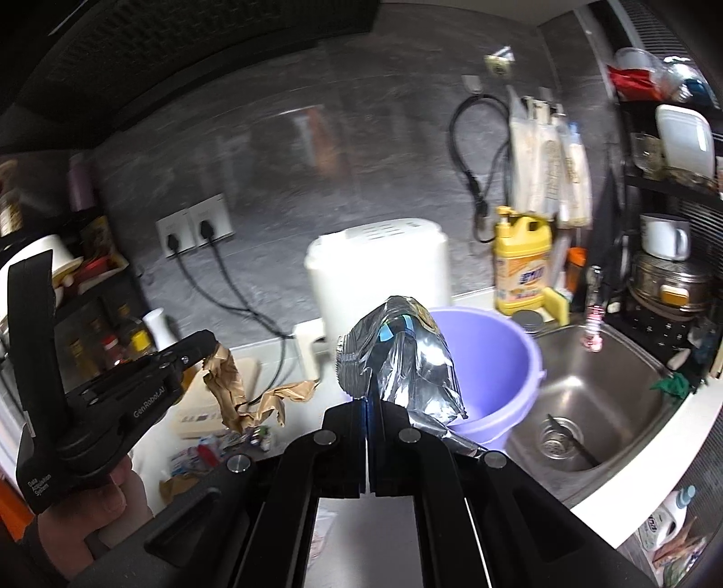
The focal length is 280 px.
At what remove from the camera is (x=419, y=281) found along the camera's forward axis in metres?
0.347

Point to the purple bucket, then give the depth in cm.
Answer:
(497, 362), 30.2 cm

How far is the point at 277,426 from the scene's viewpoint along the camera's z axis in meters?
0.434

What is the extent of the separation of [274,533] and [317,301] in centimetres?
35.5

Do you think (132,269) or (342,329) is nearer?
(342,329)

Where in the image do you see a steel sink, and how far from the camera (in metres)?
(587, 397), 0.465 metres

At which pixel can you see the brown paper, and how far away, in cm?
[223, 385], 20.0 cm

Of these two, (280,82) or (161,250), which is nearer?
(280,82)

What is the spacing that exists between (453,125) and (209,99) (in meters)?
0.513

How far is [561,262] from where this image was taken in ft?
1.838

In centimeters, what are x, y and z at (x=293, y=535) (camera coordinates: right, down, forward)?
(-1.4, 4.7, 4.2)

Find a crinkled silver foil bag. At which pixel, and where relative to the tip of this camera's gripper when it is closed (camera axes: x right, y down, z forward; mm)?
[398, 358], offset (15, -15, -6)

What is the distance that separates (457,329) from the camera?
0.337 metres

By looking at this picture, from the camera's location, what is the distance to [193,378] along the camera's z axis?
1.880ft

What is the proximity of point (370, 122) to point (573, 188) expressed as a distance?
47.1cm

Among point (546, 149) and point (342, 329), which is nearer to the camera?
point (342, 329)

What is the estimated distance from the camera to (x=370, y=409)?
0.097 m

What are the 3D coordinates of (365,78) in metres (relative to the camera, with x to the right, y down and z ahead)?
(0.008, -0.461, 0.411)

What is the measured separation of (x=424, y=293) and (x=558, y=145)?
48.0 cm

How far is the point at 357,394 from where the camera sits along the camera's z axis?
0.120 m

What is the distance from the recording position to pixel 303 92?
0.412 metres
